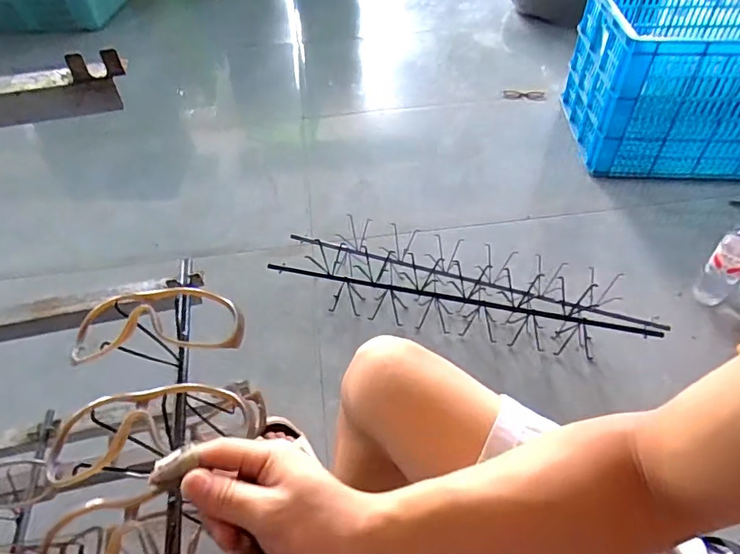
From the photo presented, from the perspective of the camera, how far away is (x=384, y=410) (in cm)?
43.4

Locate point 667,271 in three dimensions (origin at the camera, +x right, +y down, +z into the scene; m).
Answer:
(0.706, -0.017, 1.207)

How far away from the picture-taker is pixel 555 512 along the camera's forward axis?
0.34 meters

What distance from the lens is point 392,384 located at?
43.6cm

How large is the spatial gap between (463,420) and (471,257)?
0.79 m

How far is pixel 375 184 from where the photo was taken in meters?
1.23

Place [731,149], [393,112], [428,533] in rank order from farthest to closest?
[393,112] > [731,149] > [428,533]

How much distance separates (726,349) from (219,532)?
1018 millimetres

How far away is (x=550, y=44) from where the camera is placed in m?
2.13

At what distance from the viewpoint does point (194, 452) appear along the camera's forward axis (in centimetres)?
32.1

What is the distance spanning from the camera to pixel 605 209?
4.042ft

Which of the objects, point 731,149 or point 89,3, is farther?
point 89,3

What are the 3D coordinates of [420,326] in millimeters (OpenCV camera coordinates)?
(99, 95, 1000)

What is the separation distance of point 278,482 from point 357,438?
0.20m

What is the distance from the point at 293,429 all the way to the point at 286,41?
173.6 cm

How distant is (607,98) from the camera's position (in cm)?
119.2

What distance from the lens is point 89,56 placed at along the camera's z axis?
7.010 ft

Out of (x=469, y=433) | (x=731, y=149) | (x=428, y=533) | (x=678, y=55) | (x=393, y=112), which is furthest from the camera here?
(x=393, y=112)

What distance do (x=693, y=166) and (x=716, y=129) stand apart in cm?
10.6

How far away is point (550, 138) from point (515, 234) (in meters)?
0.40

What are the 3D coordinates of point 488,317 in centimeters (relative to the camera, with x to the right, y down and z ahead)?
(23.1, 7.6, 99.5)

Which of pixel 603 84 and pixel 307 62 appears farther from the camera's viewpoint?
pixel 307 62

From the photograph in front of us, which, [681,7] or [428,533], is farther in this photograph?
[681,7]
